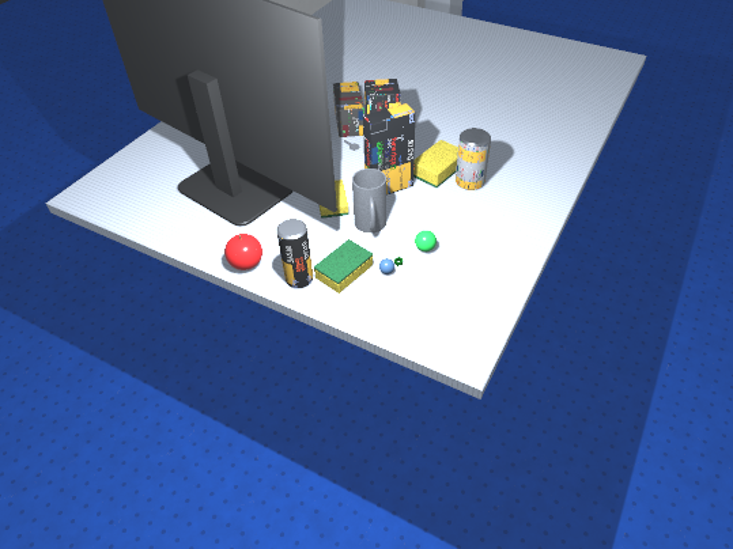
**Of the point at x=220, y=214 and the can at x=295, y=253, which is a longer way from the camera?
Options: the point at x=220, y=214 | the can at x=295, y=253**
the point at x=220, y=214

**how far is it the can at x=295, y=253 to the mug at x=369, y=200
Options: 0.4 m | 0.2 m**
0.2 m

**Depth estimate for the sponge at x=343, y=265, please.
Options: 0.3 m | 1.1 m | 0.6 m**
1.1 m

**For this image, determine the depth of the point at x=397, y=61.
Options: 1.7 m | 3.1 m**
1.7 m

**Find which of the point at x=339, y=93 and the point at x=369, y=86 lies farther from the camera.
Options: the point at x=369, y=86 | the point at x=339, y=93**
the point at x=339, y=93

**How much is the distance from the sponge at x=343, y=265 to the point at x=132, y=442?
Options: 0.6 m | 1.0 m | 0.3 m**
1.0 m

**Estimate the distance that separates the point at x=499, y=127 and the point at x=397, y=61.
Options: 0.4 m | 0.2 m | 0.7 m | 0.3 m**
0.4 m

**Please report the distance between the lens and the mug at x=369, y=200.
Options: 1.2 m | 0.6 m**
1.2 m

